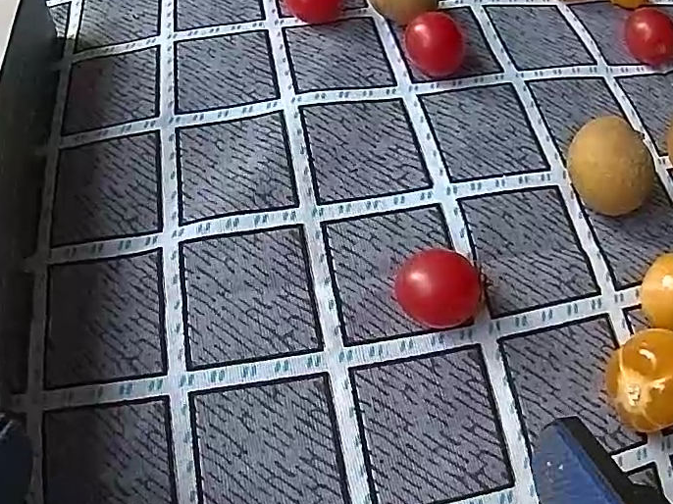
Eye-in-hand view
- If I nudge the orange fruit seen at (653, 379) away from the red tomato seen at (438, 288), which way does it travel in the photo, right or left?
A) left B) right
- B)
- If you stood in front of the camera looking at it, would the red tomato seen at (438, 288) be on your right?
A) no B) yes
- A)
- Suppose a half-photo thumbnail must include the orange fruit seen at (653, 379). Which half, left or right, should it show?
A) right B) left
- A)
- If you cropped rows off the top of the photo one at a time, which of the orange fruit seen at (653, 379) or the red tomato seen at (438, 288) would disappear first?
A) the orange fruit B) the red tomato
- B)
